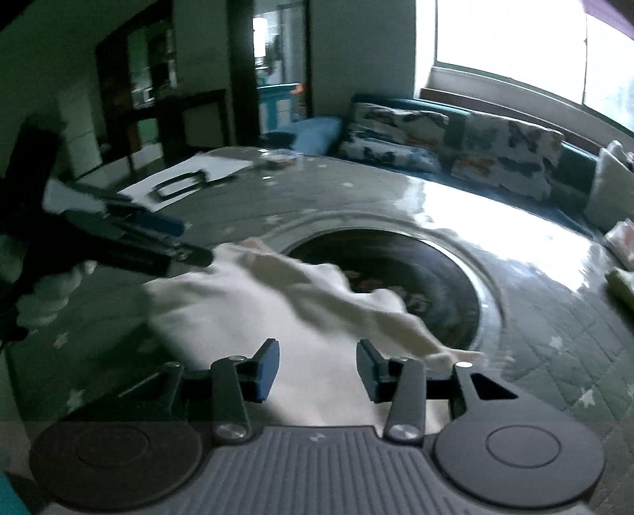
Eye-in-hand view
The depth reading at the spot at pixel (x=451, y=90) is 183 cm.
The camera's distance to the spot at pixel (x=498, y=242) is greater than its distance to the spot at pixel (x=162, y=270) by 17 cm.
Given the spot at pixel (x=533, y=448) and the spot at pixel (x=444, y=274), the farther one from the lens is the spot at pixel (x=444, y=274).
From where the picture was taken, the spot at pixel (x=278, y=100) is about 299 cm away.
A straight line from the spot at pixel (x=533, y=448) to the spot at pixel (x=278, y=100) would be 365 cm long.
